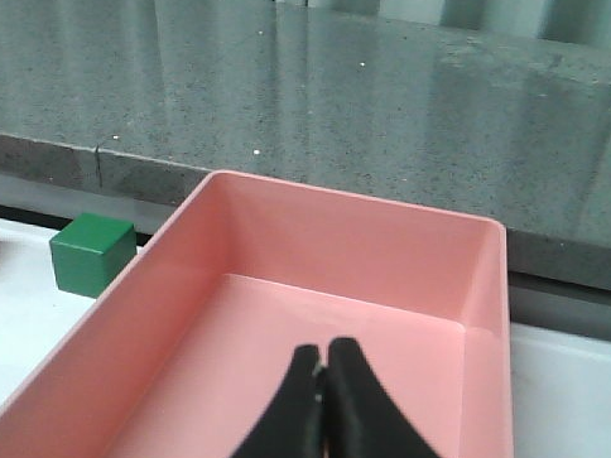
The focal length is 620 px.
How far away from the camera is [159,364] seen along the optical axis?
0.45 m

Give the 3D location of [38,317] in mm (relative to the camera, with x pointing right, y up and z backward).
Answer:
(-210, -70, -501)

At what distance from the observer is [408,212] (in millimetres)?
484

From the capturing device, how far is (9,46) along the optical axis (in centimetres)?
75.4

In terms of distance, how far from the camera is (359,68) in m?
0.81

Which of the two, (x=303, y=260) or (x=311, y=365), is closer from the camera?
(x=311, y=365)

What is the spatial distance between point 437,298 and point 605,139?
0.30 metres

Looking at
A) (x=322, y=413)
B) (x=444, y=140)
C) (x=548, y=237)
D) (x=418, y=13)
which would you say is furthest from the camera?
(x=418, y=13)

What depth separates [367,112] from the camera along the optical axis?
675 millimetres

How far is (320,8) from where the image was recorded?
107.4 centimetres

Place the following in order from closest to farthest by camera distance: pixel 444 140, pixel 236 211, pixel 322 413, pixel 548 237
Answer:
pixel 322 413
pixel 548 237
pixel 236 211
pixel 444 140

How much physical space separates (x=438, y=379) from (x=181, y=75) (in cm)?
45.8

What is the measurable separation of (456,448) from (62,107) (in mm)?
469

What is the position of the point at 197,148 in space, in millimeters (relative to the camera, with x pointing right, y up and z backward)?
(-97, 73, -560)

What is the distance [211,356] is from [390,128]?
311mm

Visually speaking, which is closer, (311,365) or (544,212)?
(311,365)

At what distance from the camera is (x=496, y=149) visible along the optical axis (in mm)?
619

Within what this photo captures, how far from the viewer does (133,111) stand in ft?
2.03

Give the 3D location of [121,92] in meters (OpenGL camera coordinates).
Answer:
(-0.193, 0.144, -0.661)

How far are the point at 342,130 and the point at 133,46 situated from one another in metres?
0.34

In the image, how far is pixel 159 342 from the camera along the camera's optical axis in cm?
44.8

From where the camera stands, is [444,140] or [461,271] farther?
[444,140]

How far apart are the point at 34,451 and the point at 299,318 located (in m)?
0.23
